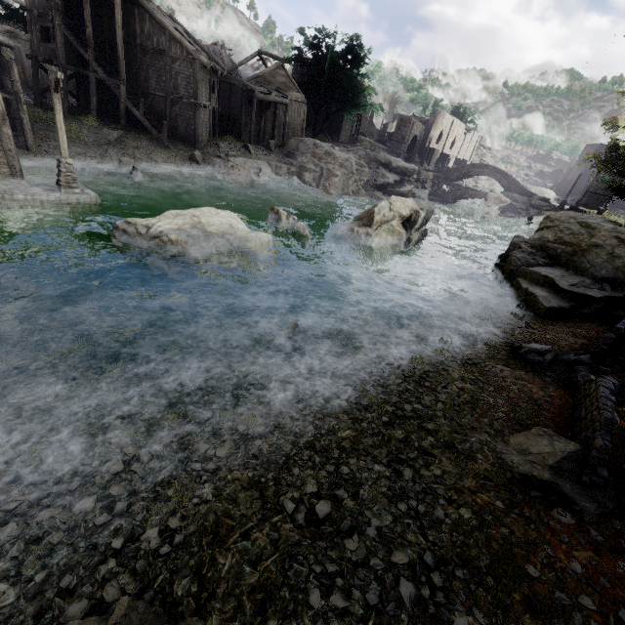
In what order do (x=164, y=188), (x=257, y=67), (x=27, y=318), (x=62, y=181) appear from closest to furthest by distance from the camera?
(x=27, y=318) → (x=62, y=181) → (x=164, y=188) → (x=257, y=67)

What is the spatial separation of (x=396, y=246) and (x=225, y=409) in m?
16.6

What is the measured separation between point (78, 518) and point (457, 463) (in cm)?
592

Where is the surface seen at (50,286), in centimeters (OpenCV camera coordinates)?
(-871, -86, 1038)

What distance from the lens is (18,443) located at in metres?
5.51

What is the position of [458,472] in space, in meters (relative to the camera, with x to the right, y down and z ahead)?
(2.47, 2.70, 5.29)

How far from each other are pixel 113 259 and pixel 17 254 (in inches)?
122

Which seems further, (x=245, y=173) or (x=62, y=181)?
(x=245, y=173)

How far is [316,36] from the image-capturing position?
39.6 metres

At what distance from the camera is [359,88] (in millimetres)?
41531

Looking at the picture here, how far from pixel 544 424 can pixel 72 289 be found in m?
13.8

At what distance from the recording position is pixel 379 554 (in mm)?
4156

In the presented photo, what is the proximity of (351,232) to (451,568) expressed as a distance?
641 inches

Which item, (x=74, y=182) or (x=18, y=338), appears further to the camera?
(x=74, y=182)

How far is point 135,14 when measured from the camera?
24.0 meters

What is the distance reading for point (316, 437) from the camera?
6031mm

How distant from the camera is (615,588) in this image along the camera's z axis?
3.84 metres

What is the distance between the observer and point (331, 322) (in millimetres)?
10945

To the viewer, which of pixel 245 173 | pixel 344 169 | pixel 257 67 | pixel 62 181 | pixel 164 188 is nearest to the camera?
pixel 62 181

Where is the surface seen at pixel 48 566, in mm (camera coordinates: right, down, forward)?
(-3282, 3161, 3883)

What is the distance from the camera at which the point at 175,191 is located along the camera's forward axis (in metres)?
21.2

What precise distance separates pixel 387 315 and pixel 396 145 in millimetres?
54566

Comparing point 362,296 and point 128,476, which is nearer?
point 128,476
